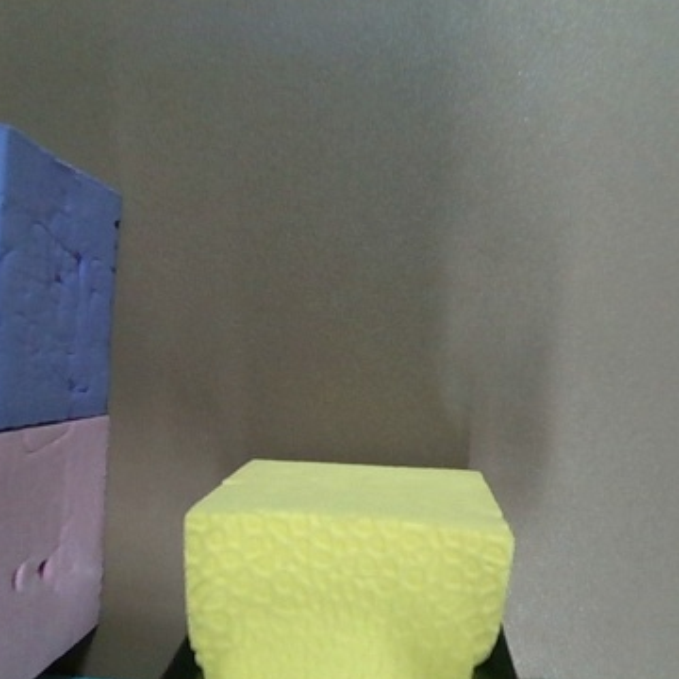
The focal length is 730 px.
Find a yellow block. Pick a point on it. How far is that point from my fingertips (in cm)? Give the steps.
Where the fingertips would meet: at (348, 640), depth ≈ 16.4 cm
Yellow block: at (347, 583), depth ≈ 13.2 cm
Ahead = object depth - fingertip depth = 13.2 - 16.4 = -3.2 cm
Right of the fingertips ≈ 0.2 cm
Down from the fingertips ≈ -2.2 cm
Total distance = sqrt(ahead^2 + right^2 + down^2) = sqrt((-3.2)^2 + 0.2^2 + (-2.2)^2) = 3.9 cm
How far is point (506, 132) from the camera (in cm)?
20.2
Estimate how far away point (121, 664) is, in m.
0.207
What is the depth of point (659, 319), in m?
0.203
